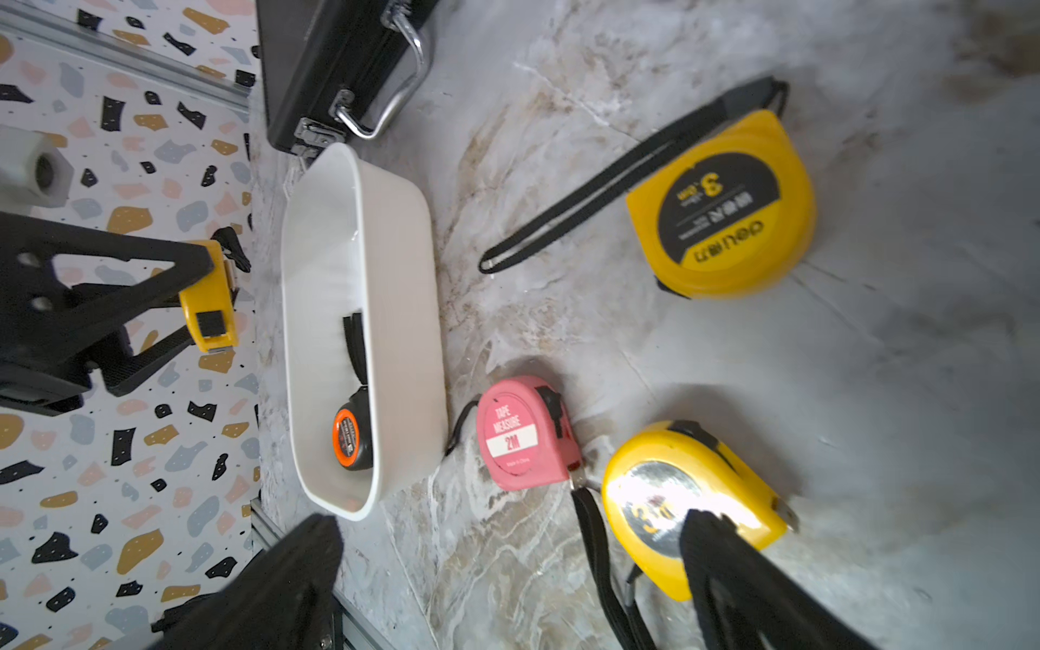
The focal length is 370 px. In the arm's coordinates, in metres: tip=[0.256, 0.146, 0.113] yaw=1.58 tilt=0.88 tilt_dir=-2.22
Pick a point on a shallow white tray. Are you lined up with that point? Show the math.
Shallow white tray: at (366, 249)
Where the gripper would land if lowered straight down: (640, 461)
Error right in the image ~ -0.160 m
Error up in the image ~ 0.096 m
Image right, in the arm's axes = (cos(yaw), sin(yaw)) = (cos(1.58), sin(1.58)) = (-0.009, 1.000)
Image up, in the arm's axes = (-sin(yaw), cos(yaw)) = (-1.000, -0.009)
Move = error right * image right + error up * image up = -0.160 * (-0.009, 1.000) + 0.096 * (-1.000, -0.009) = (-0.095, -0.161) m
New position = tip + move = (0.256, 0.146) + (-0.095, -0.161) = (0.161, -0.015) m
Distance to move = sqrt((-0.095)**2 + (-0.161)**2) = 0.187 m
Lined up (within 0.02 m)? 0.187 >= 0.02, so no
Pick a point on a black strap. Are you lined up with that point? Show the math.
Black strap: at (658, 150)
Where the gripper would land if lowered straight down: (640, 461)
Error right in the image ~ -0.001 m
Error up in the image ~ 0.126 m
Image right, in the arm's axes = (cos(yaw), sin(yaw)) = (cos(1.58), sin(1.58)) = (-0.009, 1.000)
Image up, in the arm's axes = (-sin(yaw), cos(yaw)) = (-1.000, -0.009)
Move = error right * image right + error up * image up = -0.001 * (-0.009, 1.000) + 0.126 * (-1.000, -0.009) = (-0.126, -0.002) m
New position = tip + move = (0.256, 0.146) + (-0.126, -0.002) = (0.130, 0.144) m
Distance to move = sqrt((-0.126)**2 + (-0.002)**2) = 0.126 m
Lined up (within 0.02 m)? 0.126 >= 0.02, so no
